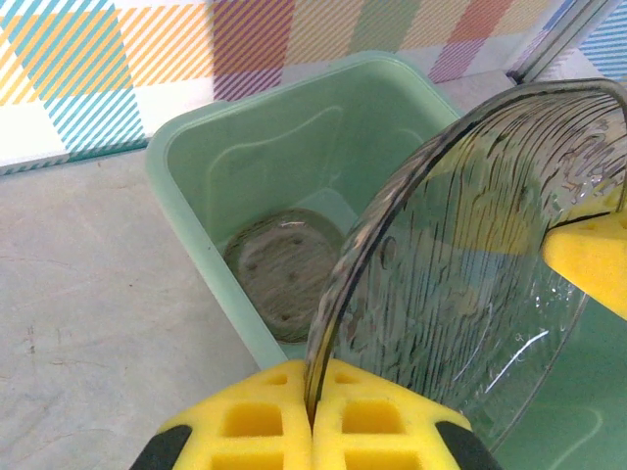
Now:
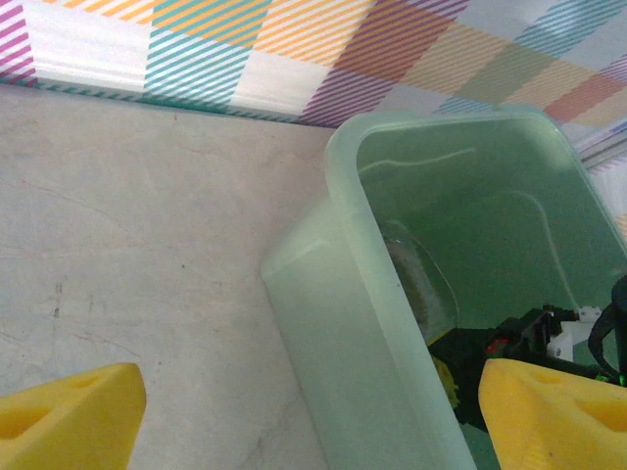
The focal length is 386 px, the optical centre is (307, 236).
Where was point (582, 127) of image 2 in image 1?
[508, 37]
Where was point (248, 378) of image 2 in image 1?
[207, 362]
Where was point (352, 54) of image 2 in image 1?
[223, 59]
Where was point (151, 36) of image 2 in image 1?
[45, 108]
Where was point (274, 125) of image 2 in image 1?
hidden
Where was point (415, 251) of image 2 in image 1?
[352, 210]
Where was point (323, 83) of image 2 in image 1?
[216, 91]
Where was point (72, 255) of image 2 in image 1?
[36, 301]
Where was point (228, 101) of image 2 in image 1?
[143, 135]
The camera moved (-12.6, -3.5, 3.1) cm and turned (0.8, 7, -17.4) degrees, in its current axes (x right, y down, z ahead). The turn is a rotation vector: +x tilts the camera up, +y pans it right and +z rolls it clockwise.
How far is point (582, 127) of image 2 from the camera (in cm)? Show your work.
Match in image 1: (508, 37)
Lens distortion: small
With the camera's turn undone = (508, 37) rotated by (-0.8, -7, 17.4) degrees = (496, 113)
Disparity in x = 496 − 582 = -86 px
Pixels from centre = 496 − 307 = 189 px
Depth = (focal length × move right − pixels from centre × move ahead) / disparity = (386 × (-12.6) − 189 × 3.1) / (-86) = (-4863.6 − 585.9) / (-86) = -5449.5 / (-86) = 63.4 cm
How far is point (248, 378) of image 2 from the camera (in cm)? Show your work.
Match in image 1: (207, 362)
Lens distortion: small
With the camera's turn undone = (207, 362) rotated by (-0.8, -7, 17.4) degrees = (119, 329)
Disparity in x = 119 − 248 = -129 px
Pixels from centre = 119 − 307 = -188 px
Depth = (focal length × move right − pixels from centre × move ahead) / disparity = (386 × (-12.6) − (-188) × 3.1) / (-129) = (-4863.6 − (-582.8)) / (-129) = -4280.8 / (-129) = 33.2 cm
